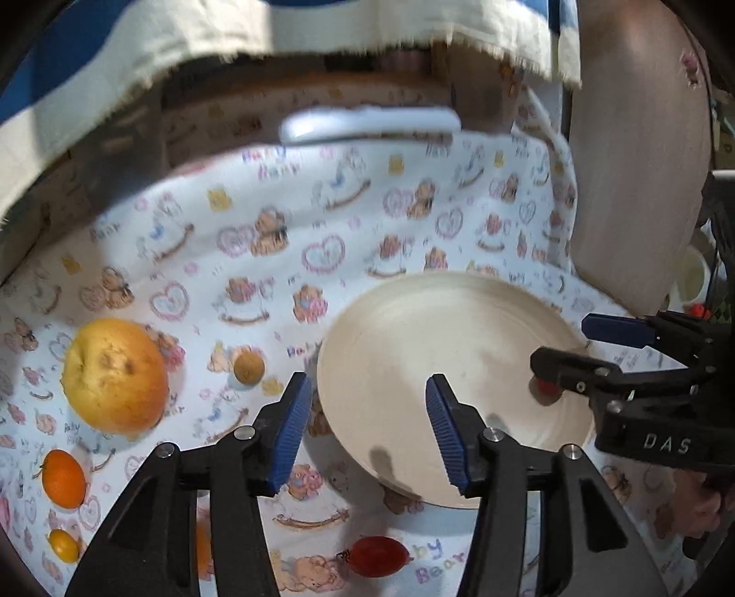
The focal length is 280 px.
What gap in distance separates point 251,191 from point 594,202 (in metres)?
0.381

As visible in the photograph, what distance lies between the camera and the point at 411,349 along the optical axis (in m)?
0.205

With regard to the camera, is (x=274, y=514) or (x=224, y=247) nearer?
(x=274, y=514)

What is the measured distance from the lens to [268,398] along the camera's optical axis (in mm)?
184

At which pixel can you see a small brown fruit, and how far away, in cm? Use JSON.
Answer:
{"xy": [249, 366], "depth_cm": 18.6}

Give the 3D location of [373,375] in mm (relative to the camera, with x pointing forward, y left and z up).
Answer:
(186, -5, -46)

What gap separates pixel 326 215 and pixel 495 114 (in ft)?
0.719

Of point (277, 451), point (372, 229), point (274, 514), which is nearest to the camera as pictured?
point (277, 451)

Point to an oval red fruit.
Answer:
(378, 556)

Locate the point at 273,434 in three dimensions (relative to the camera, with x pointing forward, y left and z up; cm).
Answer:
(7.3, 2.7, -3.7)

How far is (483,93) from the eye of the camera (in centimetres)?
21.5

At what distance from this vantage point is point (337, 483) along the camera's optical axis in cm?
13.9

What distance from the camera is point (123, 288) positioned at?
0.502 ft

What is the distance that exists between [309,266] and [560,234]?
1.076 ft

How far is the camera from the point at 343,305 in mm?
247

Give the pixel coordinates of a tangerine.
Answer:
[63, 479]

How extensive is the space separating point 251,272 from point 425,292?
145 mm

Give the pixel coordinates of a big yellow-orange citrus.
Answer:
(115, 377)

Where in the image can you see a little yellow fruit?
[63,545]

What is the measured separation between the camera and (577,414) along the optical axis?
137 mm

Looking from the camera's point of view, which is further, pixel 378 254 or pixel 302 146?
pixel 378 254

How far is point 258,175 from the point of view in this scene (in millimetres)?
160
